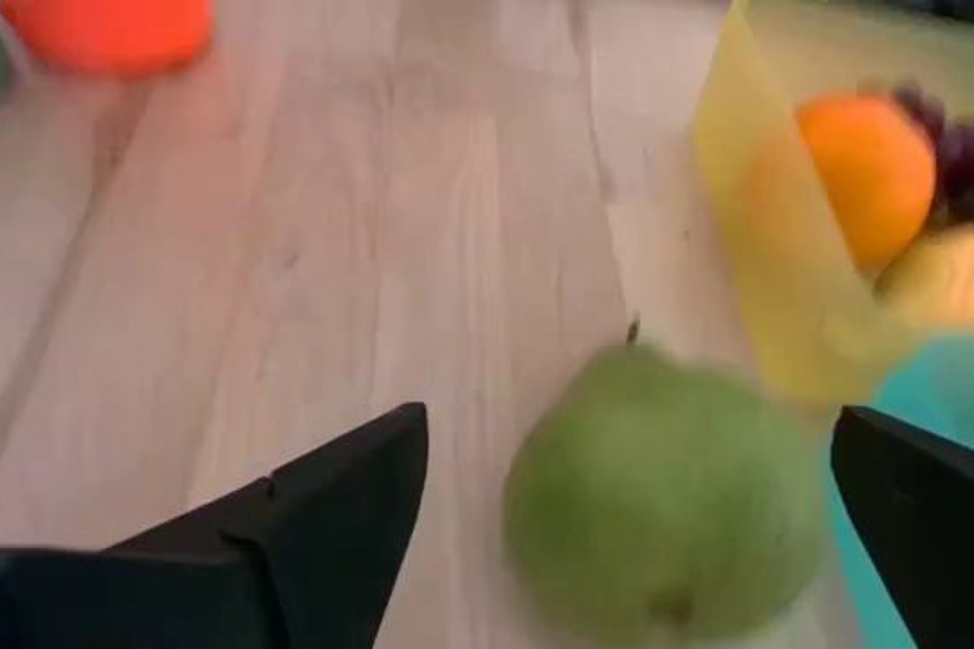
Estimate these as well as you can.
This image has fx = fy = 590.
Ignoring left-right and up-down, how far ahead of the fingers along the approach axis is the orange bottle? A rough figure will do. approx. 15 cm
How far are the fingers' ends from the pear? A rough figure will do. approx. 3 cm
In the camera's picture, would you move the gripper up or down to point at the orange bottle? up
Compute the lateral displacement of the orange bottle from the center of the fingertips. A rough figure will do. left: 19 cm
